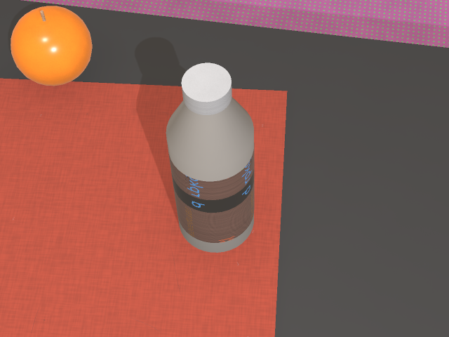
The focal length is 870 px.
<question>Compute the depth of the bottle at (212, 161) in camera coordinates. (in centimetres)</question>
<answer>54</answer>
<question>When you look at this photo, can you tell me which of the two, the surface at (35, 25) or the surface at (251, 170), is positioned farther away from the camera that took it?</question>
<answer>surface at (35, 25)</answer>
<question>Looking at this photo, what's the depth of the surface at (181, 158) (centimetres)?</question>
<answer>55</answer>
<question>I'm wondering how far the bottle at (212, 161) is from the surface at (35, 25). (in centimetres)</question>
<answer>23</answer>
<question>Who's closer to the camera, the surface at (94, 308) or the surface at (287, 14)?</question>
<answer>surface at (94, 308)</answer>
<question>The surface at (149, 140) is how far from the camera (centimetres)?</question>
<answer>70</answer>
